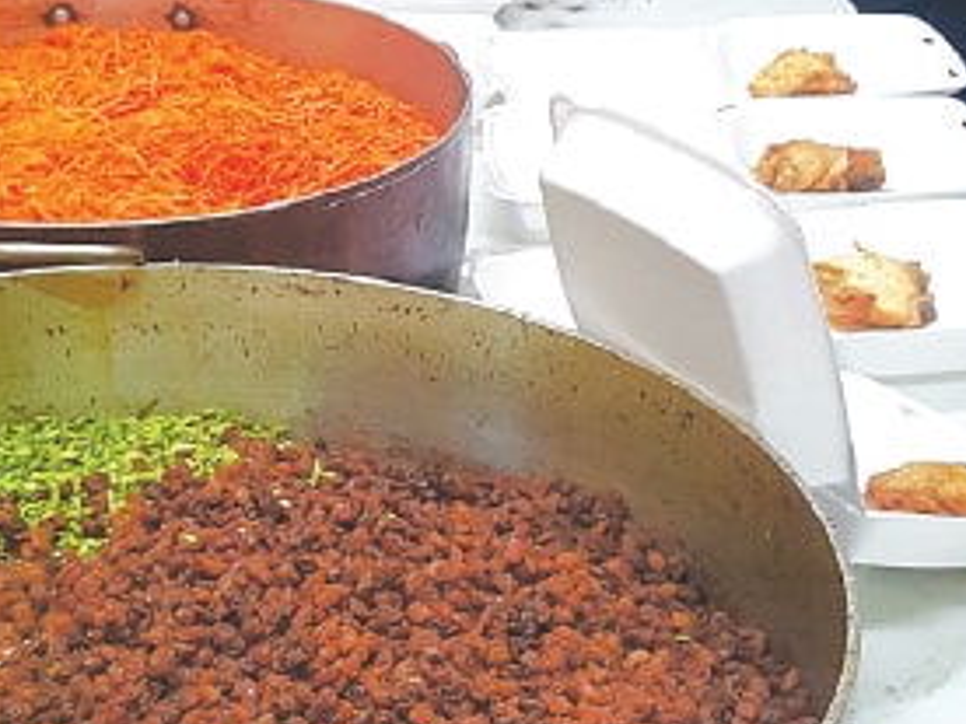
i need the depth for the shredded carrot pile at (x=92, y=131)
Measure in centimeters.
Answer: ~168.0 cm
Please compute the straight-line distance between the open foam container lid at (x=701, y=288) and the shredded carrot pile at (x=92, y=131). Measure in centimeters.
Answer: ~42.4 cm
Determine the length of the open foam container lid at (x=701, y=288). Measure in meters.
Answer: ~0.239 m
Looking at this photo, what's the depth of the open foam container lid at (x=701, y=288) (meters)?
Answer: ~1.404 m
